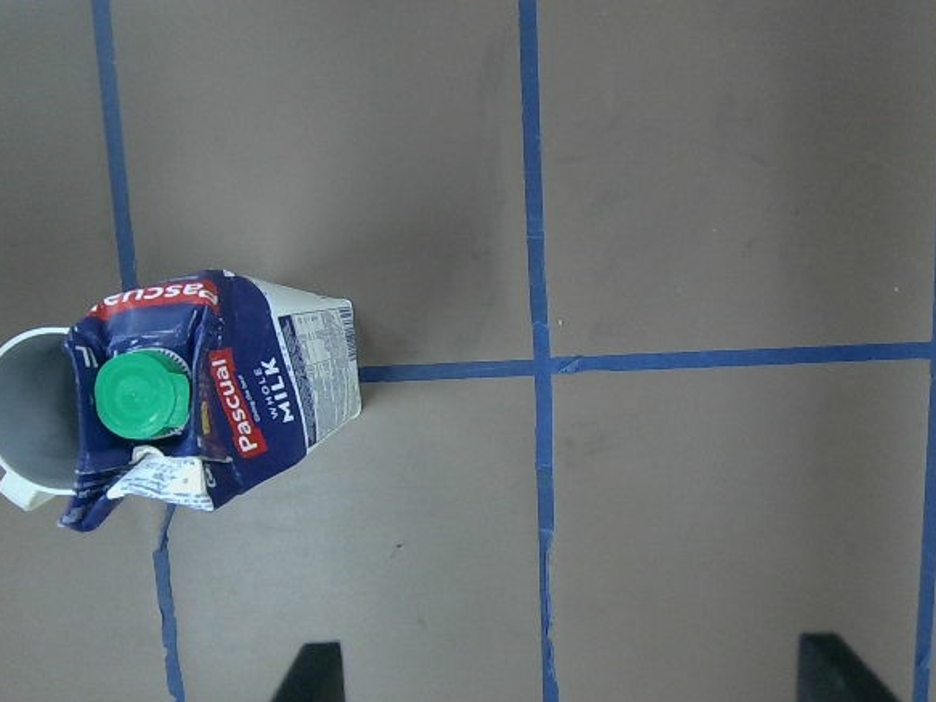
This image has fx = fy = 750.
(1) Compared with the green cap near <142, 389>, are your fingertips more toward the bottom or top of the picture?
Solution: bottom
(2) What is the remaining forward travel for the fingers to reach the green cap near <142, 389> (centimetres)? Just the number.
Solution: 10.5
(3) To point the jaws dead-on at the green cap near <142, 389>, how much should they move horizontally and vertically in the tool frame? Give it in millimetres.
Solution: 140 to the left, 45 up
